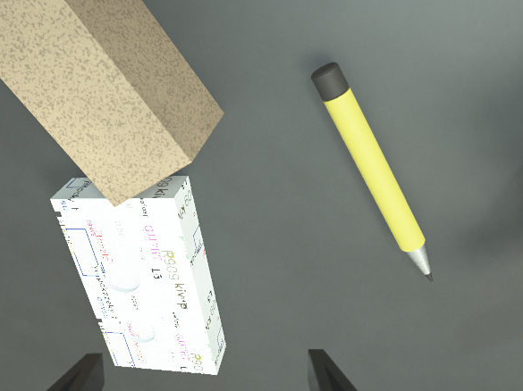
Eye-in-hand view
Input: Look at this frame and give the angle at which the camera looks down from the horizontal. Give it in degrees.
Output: 57°
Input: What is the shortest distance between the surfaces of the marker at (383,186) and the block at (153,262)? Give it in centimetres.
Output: 9 cm
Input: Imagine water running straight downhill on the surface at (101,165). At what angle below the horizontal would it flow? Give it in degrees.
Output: 0°
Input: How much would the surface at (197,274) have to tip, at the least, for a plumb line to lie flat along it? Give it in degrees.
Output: 1°
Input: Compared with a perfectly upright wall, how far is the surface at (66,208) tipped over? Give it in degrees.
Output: 90°
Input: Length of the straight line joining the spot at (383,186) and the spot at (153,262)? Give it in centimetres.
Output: 14 cm
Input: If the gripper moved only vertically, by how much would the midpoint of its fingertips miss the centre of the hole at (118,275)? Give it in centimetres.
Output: 13 cm
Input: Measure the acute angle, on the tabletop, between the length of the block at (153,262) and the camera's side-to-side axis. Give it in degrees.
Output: 83°
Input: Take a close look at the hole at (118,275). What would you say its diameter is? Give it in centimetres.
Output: 3 cm
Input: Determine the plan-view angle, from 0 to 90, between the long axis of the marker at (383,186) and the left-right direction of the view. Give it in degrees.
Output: 60°
